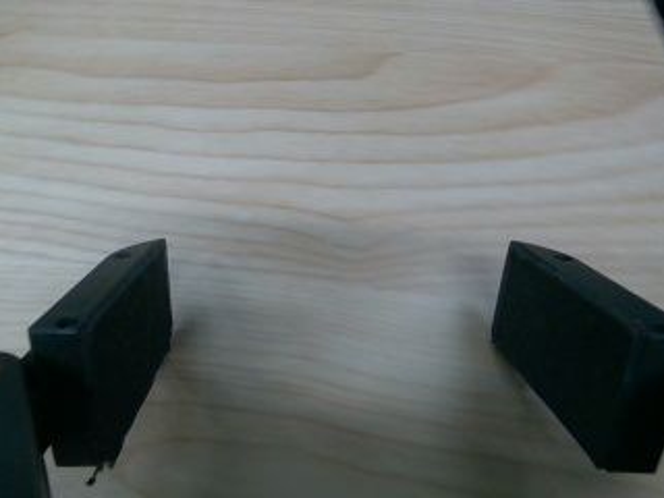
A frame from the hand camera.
Which is the more faraway one, the spot at 405,422 or the spot at 577,111?
A) the spot at 405,422 B) the spot at 577,111
B) the spot at 577,111
So how far away from us is the spot at 449,23 in this picture?
A) 16.1 cm B) 25.7 cm C) 6.4 cm D) 10.1 cm
A) 16.1 cm
State how much farther from the camera the spot at 303,44 is than the spot at 48,418.
A) 3.9 cm B) 9.4 cm C) 6.1 cm
B) 9.4 cm
